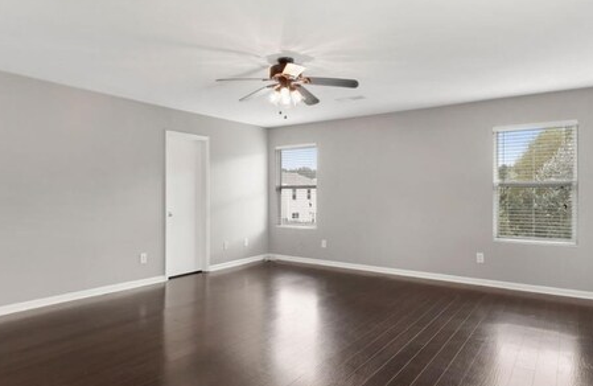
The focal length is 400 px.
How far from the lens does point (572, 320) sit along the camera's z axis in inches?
164

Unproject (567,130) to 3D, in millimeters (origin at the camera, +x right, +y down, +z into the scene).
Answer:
(3264, -762, 5172)

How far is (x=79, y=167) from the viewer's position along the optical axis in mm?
4531

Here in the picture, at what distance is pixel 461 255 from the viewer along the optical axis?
5.74 metres

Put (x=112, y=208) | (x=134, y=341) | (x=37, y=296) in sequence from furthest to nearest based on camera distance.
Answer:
(x=112, y=208), (x=37, y=296), (x=134, y=341)

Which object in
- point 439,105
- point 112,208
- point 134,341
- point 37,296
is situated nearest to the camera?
point 134,341

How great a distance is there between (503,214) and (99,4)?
5.26 metres

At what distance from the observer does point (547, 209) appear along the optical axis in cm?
529

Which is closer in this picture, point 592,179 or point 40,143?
point 40,143

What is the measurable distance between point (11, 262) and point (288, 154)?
480 centimetres

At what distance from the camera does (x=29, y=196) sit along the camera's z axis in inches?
160

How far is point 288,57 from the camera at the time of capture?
3.58m

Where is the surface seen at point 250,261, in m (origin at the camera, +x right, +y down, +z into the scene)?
(-0.85, 1.22, 7.11)

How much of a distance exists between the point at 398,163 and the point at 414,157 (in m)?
0.25

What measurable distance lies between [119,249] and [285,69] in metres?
3.21

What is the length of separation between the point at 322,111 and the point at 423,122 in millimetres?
1471

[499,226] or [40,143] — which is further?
[499,226]

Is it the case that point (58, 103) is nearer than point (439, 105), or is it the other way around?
point (58, 103)

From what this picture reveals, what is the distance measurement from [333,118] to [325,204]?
1.46 meters

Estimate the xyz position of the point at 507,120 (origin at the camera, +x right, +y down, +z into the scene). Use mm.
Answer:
(2714, -933, 5447)

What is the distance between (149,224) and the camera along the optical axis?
5361 millimetres

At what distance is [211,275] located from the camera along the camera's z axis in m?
5.99

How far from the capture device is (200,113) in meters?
6.03
